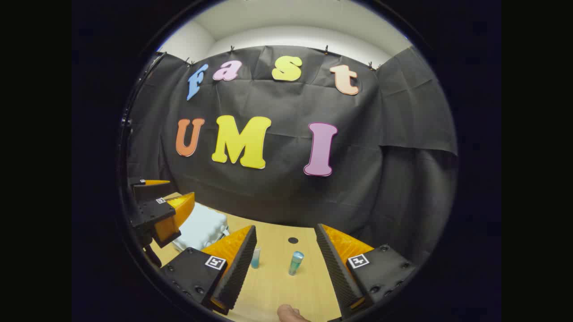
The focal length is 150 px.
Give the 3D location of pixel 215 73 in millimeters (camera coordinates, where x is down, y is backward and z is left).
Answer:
(-797, -703, 490)

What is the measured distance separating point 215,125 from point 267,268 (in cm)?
90.0

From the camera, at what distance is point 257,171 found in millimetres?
795

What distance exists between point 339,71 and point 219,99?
782 mm

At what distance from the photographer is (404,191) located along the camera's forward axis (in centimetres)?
62.5

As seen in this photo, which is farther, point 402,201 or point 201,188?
point 201,188

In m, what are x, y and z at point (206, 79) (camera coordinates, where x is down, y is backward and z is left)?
(-0.770, -0.726, 0.575)

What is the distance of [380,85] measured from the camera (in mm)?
707

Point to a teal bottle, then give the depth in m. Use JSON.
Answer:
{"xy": [296, 263], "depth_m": 0.423}

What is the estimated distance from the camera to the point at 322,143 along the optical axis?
0.746 metres

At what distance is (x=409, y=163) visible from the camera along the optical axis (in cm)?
60.3

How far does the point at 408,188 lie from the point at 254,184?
34.51 inches

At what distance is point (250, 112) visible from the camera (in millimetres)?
741

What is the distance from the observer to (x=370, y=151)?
2.514ft

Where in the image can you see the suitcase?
(201,228)

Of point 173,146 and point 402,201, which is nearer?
point 402,201

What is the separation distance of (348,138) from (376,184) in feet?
1.216

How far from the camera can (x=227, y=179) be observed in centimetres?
81.3
